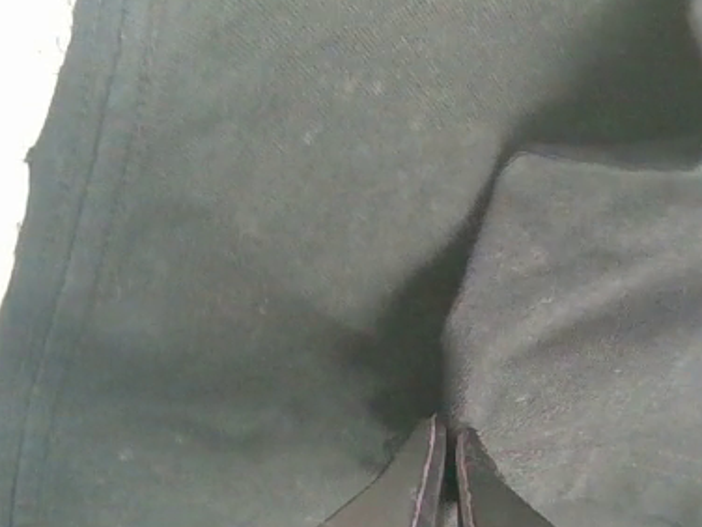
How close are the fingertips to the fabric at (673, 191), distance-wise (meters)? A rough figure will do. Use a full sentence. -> From the fingertips, the distance to the fabric at (673, 191) comes to 0.07 m.
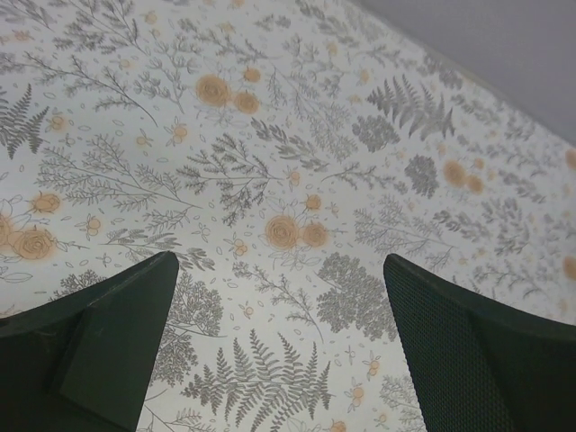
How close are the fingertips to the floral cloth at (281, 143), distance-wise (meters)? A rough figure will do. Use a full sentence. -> From the fingertips, the distance to the floral cloth at (281, 143) comes to 0.29 m.
